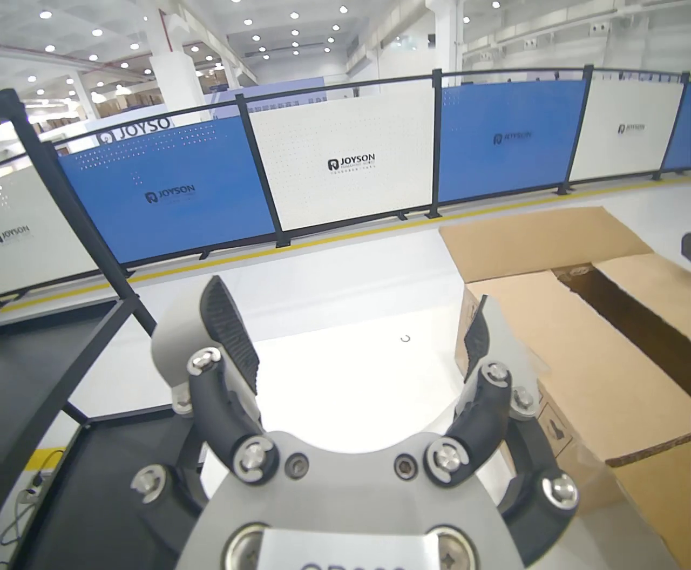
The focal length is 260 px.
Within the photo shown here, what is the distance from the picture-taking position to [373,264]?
6.299 feet

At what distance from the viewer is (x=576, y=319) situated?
275 millimetres

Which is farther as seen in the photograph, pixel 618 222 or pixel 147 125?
pixel 147 125

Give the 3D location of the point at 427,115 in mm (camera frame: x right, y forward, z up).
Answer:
(616, 2041, 1383)

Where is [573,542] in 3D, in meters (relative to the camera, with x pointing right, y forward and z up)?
(0.231, 0.230, -0.268)

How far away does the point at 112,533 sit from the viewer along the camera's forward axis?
0.446 metres

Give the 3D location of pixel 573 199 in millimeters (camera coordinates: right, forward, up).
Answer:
(2193, 2438, 858)

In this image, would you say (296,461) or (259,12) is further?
(259,12)

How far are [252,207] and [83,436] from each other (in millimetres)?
1938

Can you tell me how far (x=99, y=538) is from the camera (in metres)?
0.438

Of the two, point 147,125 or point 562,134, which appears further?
point 562,134

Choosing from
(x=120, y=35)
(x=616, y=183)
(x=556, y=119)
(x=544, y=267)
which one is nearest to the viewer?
(x=544, y=267)

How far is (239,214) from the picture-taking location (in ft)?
7.314

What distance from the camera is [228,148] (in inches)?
76.14

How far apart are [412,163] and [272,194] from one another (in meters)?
1.240

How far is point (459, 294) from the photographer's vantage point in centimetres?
152.5

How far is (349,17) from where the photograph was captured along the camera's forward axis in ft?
15.290

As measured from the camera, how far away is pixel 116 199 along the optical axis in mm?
1963

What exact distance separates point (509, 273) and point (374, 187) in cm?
212.8

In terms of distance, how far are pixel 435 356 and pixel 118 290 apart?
592 millimetres

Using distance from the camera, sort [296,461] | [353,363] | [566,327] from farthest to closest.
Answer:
[353,363] > [566,327] > [296,461]

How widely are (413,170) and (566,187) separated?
1.685 meters

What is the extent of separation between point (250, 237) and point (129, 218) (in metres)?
0.984
